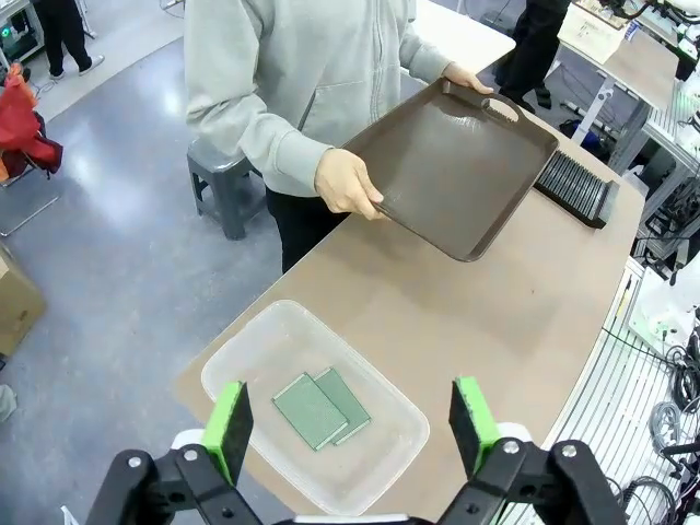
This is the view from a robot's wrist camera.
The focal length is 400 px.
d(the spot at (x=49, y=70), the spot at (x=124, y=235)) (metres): 2.23
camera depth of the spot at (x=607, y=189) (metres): 0.90
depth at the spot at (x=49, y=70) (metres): 2.40
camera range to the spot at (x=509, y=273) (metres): 0.79
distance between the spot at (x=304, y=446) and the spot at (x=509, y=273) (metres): 0.53
